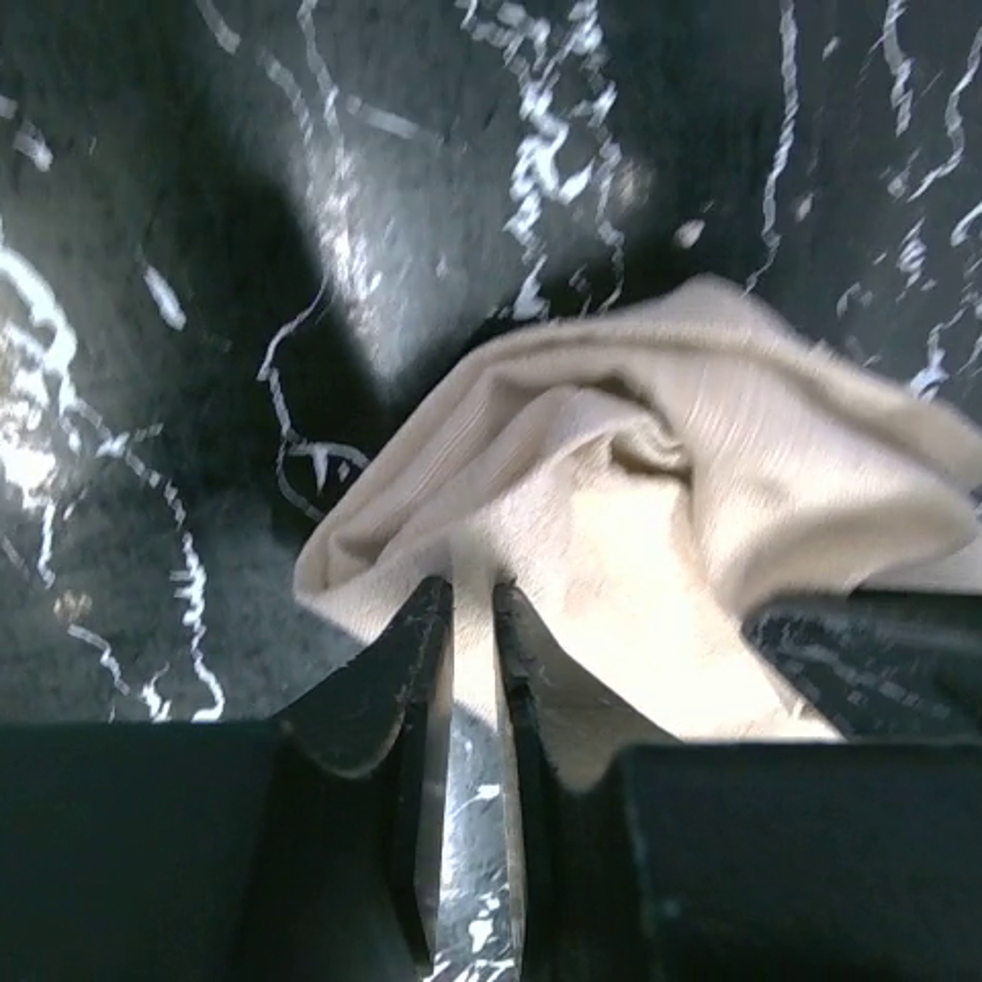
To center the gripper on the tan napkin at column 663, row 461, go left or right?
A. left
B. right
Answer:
B
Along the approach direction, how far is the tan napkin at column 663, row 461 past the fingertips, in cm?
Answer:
2.5 cm
